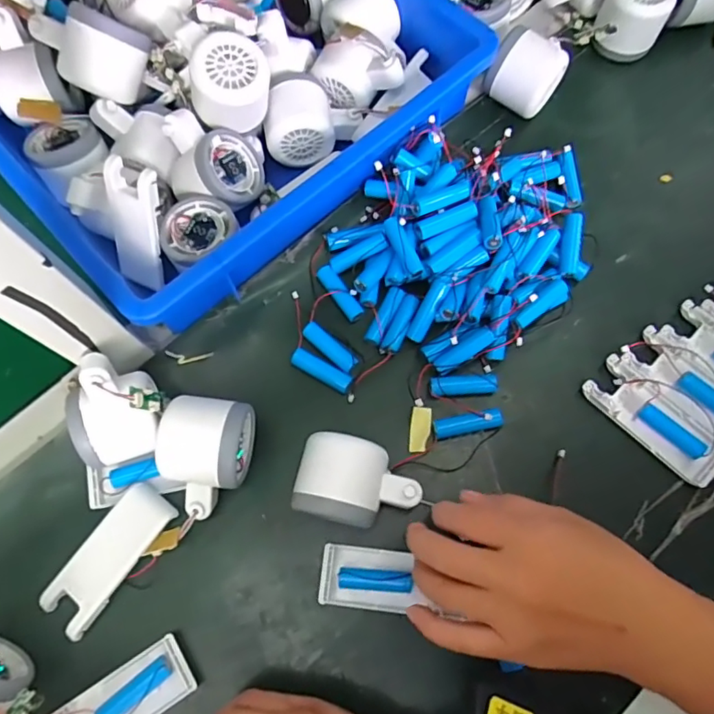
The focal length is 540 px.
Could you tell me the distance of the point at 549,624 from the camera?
273 mm

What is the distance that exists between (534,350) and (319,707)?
0.282 m

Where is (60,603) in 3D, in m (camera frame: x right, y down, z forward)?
(-0.205, 0.171, 0.375)

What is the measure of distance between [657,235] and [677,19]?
0.227m

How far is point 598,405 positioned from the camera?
1.333 ft

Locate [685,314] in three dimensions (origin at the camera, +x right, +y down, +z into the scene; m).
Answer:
(0.261, -0.034, 0.430)

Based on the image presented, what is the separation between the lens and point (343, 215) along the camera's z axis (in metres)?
0.465

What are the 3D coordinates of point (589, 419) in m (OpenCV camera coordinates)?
(0.175, 0.047, 0.407)

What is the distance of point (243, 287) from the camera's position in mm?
442

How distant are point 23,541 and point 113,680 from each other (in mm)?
122

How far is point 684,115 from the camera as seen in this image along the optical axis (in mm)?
491

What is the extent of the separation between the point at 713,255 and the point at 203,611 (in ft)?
1.617

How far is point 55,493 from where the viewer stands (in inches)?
16.00

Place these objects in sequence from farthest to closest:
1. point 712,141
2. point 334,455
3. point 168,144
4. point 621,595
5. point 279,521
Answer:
point 712,141, point 168,144, point 279,521, point 334,455, point 621,595

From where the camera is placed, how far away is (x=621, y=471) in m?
0.396

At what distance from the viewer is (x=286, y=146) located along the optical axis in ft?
1.499

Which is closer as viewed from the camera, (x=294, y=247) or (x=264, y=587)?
(x=264, y=587)

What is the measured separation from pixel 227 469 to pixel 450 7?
420mm

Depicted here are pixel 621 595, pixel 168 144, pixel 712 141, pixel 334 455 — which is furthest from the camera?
pixel 712 141

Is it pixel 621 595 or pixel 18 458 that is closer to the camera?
pixel 621 595

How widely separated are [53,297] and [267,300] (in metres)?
0.168

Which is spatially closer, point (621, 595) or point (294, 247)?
point (621, 595)

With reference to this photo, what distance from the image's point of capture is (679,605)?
0.266m
